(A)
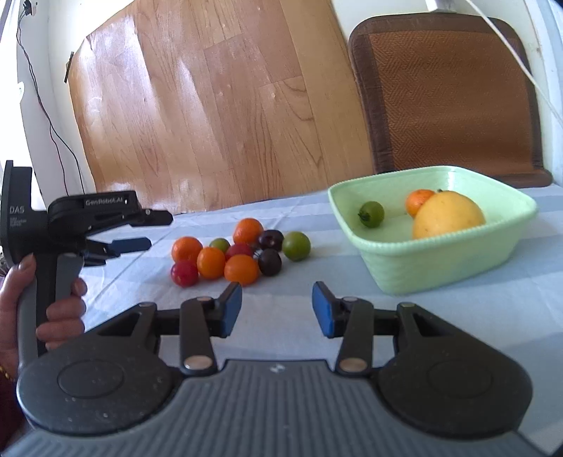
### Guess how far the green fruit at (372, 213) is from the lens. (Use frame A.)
10.6 in

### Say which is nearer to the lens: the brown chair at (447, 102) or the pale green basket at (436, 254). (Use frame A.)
The pale green basket

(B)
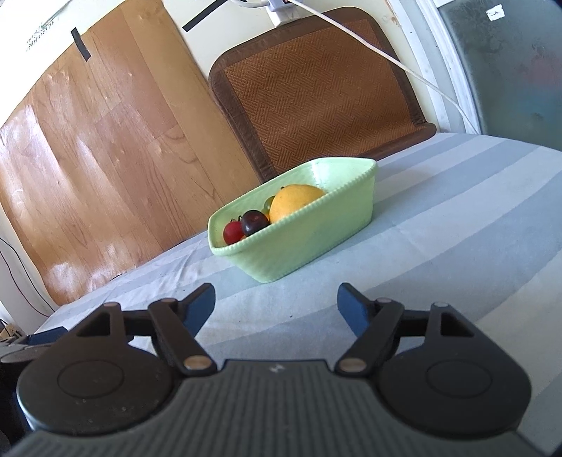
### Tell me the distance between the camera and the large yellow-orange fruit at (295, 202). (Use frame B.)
8.7 in

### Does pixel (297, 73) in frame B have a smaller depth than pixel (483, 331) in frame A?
No

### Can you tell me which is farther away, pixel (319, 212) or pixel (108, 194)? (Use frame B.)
Pixel (108, 194)

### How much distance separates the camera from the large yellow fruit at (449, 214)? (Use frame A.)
6.1 in

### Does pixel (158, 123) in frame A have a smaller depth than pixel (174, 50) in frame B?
No

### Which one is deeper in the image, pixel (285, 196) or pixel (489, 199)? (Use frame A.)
Pixel (285, 196)

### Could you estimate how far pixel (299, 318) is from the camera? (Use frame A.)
7.3 in

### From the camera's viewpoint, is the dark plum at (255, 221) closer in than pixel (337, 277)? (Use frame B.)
No

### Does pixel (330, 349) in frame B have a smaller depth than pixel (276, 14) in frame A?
Yes

